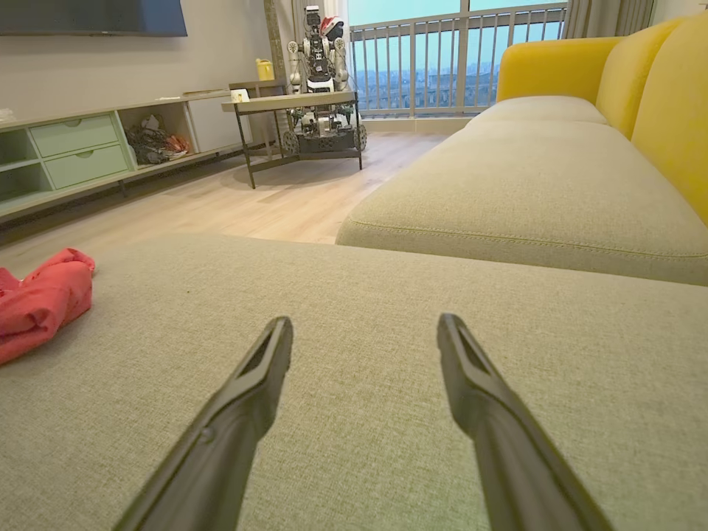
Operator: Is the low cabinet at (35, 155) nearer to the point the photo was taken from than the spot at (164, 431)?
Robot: No
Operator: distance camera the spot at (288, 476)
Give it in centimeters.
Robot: The spot at (288, 476) sits about 16.6 centimeters away.
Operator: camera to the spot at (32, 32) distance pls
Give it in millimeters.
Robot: Close to 1609 millimeters.
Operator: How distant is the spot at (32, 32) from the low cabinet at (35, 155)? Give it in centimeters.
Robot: About 57.3 centimeters.
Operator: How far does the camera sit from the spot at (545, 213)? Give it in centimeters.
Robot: Roughly 53.3 centimeters from the viewpoint.
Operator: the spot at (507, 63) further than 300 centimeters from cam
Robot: No
